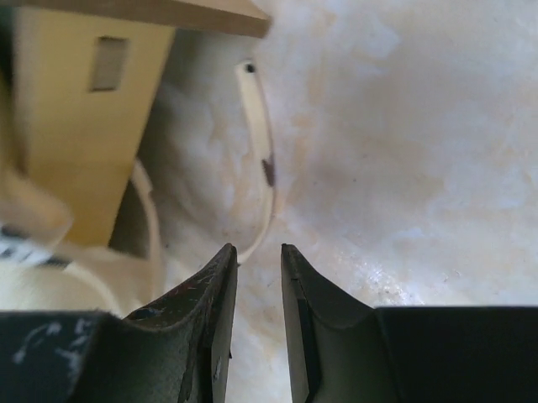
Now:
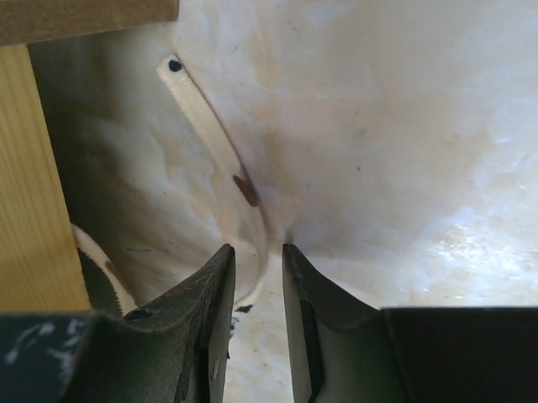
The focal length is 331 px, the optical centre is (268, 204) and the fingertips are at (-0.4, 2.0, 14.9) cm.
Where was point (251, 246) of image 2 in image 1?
[255, 219]
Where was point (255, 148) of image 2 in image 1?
[286, 144]
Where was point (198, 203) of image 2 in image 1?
[224, 173]
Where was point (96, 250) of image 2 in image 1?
[144, 181]
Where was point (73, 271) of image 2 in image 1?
[116, 191]
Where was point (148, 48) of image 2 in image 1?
[234, 50]
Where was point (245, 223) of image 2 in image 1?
[256, 198]
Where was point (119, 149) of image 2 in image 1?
[176, 112]
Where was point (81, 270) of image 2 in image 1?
[123, 192]
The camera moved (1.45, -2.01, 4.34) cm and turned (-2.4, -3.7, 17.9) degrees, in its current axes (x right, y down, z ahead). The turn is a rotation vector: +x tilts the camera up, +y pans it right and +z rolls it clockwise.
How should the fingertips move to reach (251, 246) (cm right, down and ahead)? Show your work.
Same point in image 1: (255, 219)
Lens distortion: small
With the camera's turn undone = (255, 219) rotated by (2.4, 3.7, -17.9) degrees = (279, 205)
Shift in y = 205 − 246 = -41 px
Pixels from centre = 205 − 204 = 1 px
Depth = (focal length × move down − pixels from centre × move ahead) ÷ shift = (331 × (-2.01) − 1 × 4.34) ÷ (-41) = (-665.31 − 4.34) ÷ (-41) = -669.65 ÷ (-41) = 16.3 cm
Right of the camera = (x − centre x) × depth ÷ focal length = (251 − 268) × 16.3 ÷ 331 = -0.8 cm
Down from the camera = (y − centre y) × depth ÷ focal length = (246 − 204) × 16.3 ÷ 331 = 2.1 cm
From the fingertips = (right, down, depth) − fingertips = (-0.8, 2.1, 16.3) − (-0.4, 2.0, 14.9) = (-0.4, 0.1, 1.4) cm
If I closed now, would that point be between the fingertips? maybe
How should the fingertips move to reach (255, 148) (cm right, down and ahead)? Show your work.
Same point in image 1: (286, 144)
Lens distortion: small
With the camera's turn undone = (286, 144) rotated by (2.4, 3.7, -17.9) degrees = (286, 124)
Shift in x = 286 − 255 = 31 px
Pixels from centre = 286 − 268 = 18 px
Depth = (focal length × move right − pixels from centre × move ahead) ÷ shift = (331 × 1.45 − 18 × 4.34) ÷ 31 = (479.95 − 78.12) ÷ 31 = 401.83 ÷ 31 = 13.0 cm
Right of the camera = (x − centre x) × depth ÷ focal length = (255 − 268) × 13.0 ÷ 331 = -0.5 cm
Down from the camera = (y − centre y) × depth ÷ focal length = (148 − 204) × 13.0 ÷ 331 = -2.2 cm
From the fingertips = (right, down, depth) − fingertips = (-0.5, -2.2, 13.0) − (-0.4, 2.0, 14.9) = (-0.1, -4.2, -1.9) cm
If I closed now, would that point be between the fingertips? no
